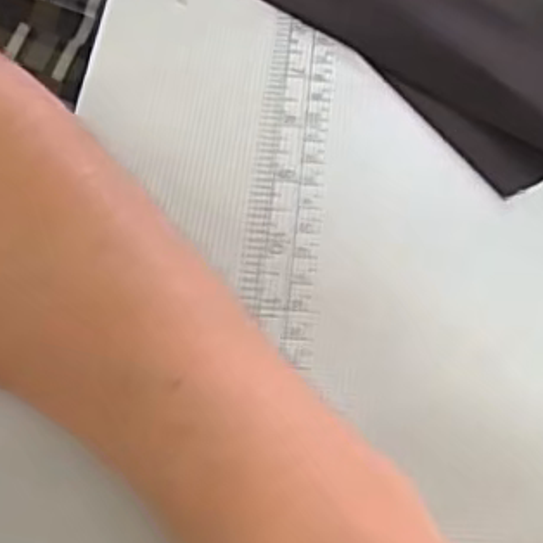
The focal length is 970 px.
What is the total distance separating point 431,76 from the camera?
0.336 meters

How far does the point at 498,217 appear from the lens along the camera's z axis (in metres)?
0.300

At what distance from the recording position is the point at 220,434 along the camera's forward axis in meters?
0.212

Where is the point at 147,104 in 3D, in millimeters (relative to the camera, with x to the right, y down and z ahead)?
(-42, -58, 340)

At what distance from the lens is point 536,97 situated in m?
0.324

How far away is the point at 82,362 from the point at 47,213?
3.8 cm

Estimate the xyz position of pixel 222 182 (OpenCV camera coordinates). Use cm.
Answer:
(-1.6, -2.9, 31.7)

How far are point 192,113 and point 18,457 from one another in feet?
0.456

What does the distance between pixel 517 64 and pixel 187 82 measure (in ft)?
0.383

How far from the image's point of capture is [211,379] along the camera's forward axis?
0.216m

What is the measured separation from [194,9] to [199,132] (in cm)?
6.7

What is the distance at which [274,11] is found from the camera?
0.369 m

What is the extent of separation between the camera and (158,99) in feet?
1.121

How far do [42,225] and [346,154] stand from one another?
11.8 centimetres

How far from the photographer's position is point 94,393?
0.232 meters

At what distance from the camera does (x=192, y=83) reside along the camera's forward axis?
0.347 metres

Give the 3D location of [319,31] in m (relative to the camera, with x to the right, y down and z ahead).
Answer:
(0.018, -0.088, 0.355)

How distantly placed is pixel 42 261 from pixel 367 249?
0.104 meters
